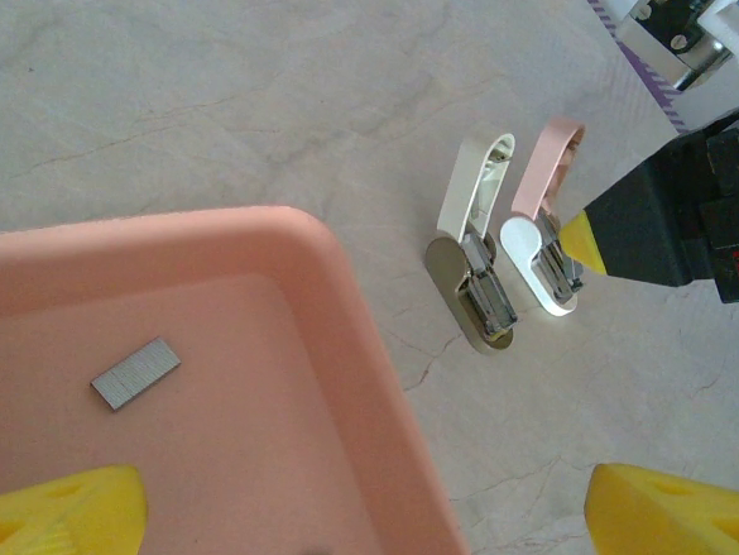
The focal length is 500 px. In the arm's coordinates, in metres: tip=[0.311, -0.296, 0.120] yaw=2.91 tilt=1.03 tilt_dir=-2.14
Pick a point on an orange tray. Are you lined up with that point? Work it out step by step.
Orange tray: pixel (345, 328)
Going straight down, the gripper lands at: (226, 526)
Error right in the image ≈ 0.028 m
Error up in the image ≈ 0.066 m
Image right, in the arm's axes = (cos(yaw), sin(yaw)) = (cos(2.91), sin(2.91)) = (-0.973, 0.230)
Image up, in the arm's axes = (-sin(yaw), cos(yaw)) = (-0.230, -0.973)
Move = error right * image right + error up * image up = 0.028 * (-0.973, 0.230) + 0.066 * (-0.230, -0.973) = (-0.042, -0.058) m
Target = tip + move = (0.311, -0.296) + (-0.042, -0.058) = (0.269, -0.354) m
Length of the move = sqrt((-0.042)^2 + (-0.058)^2) = 0.072 m
Lined up (within 0.02 m)? 0.072 >= 0.02, so no
